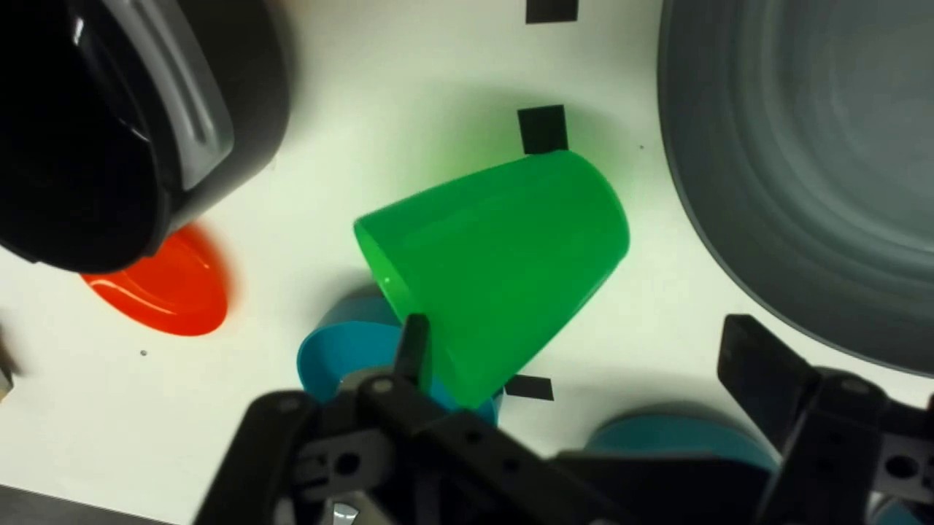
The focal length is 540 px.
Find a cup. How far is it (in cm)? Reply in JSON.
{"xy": [504, 256], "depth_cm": 16.3}
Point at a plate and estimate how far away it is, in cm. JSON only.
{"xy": [839, 183], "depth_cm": 19.3}
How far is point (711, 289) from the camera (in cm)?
23.6
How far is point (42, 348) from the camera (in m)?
0.403
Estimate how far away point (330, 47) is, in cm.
20.9
